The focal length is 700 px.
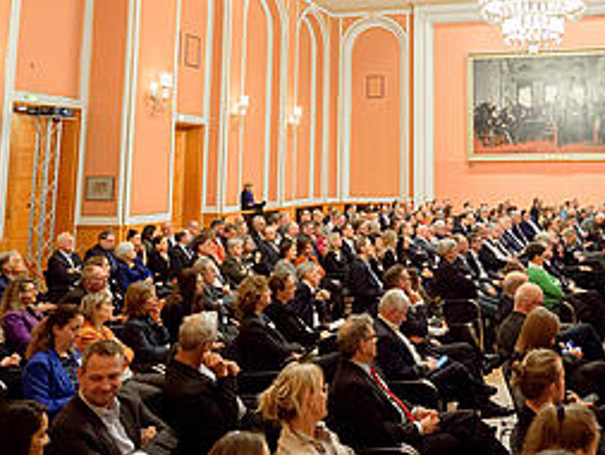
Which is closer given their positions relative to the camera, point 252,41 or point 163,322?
point 163,322

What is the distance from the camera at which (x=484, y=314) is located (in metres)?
6.16

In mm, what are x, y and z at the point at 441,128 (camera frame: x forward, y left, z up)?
(16299, -3377, 2374)

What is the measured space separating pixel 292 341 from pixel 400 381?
1.27 metres

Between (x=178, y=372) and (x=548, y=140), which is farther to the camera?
(x=548, y=140)

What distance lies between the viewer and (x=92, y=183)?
962 centimetres

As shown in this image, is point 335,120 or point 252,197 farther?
point 335,120

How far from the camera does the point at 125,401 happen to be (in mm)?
3268

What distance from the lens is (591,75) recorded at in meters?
14.6

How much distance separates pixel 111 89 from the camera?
31.3 feet

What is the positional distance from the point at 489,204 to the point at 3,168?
34.8 feet

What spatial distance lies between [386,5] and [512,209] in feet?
20.0

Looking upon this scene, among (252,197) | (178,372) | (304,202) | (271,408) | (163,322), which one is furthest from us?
(304,202)

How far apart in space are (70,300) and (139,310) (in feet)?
1.92

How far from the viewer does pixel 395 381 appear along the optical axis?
13.1 ft

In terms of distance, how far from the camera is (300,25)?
14940 millimetres

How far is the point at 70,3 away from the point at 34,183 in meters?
2.28

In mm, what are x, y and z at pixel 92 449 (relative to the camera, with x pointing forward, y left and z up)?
(2854, 703, -765)

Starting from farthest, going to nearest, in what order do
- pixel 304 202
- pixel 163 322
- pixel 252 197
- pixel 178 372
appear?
pixel 304 202, pixel 252 197, pixel 163 322, pixel 178 372

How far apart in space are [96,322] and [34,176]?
556 centimetres

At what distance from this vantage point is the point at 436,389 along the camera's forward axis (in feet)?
13.0

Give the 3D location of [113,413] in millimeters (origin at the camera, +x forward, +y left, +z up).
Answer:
(3050, 681, -691)

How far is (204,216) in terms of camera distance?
12239 mm
